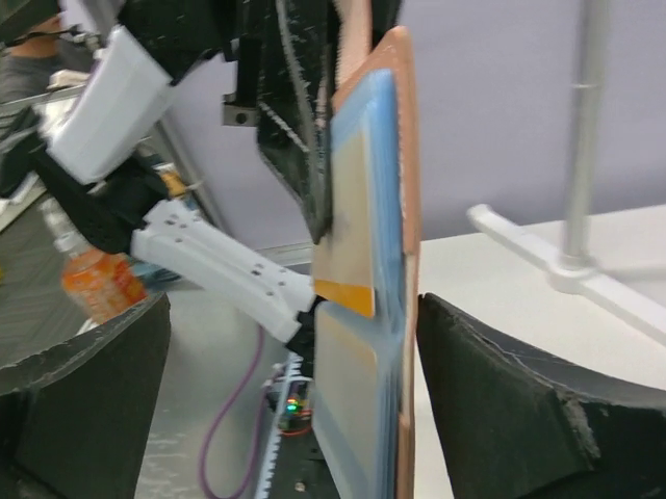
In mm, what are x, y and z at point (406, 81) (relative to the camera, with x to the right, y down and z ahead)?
(18, -42, 113)

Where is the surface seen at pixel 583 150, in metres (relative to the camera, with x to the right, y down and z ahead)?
(0.258, -0.103, 0.486)

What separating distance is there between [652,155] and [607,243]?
5.77 inches

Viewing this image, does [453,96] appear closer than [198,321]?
Yes

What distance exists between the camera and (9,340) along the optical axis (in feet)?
7.838

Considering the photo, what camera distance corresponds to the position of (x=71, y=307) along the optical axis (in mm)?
2459

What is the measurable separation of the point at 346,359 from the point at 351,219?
5.2 centimetres

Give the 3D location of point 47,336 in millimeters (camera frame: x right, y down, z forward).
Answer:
(-1552, 472, 2311)

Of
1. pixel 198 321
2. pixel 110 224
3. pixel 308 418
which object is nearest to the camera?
pixel 110 224

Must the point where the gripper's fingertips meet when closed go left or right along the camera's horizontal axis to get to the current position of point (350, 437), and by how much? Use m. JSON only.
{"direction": "right", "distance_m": 0.020}

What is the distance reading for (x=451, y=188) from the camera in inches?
28.68

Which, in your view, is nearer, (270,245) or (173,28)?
(173,28)

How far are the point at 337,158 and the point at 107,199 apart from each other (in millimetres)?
345

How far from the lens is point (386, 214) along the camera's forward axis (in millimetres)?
120

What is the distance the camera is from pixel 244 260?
47.1 centimetres

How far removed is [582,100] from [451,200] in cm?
29.7

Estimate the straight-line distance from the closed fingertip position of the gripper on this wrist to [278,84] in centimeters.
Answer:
10.6

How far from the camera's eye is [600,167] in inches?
26.59

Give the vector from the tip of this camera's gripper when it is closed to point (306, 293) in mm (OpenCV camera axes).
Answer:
(-15, 30, 329)

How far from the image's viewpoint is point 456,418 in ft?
0.378

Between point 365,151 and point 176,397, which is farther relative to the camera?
point 176,397

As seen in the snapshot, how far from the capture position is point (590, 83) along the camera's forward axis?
445 millimetres

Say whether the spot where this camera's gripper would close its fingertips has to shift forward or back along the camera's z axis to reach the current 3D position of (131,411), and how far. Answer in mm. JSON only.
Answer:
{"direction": "back", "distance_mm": 39}

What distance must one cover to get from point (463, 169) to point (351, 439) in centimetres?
61.5

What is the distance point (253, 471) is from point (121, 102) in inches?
16.24

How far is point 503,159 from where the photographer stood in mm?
687

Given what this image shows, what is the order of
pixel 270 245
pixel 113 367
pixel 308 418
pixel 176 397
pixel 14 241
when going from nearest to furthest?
pixel 113 367
pixel 308 418
pixel 176 397
pixel 270 245
pixel 14 241
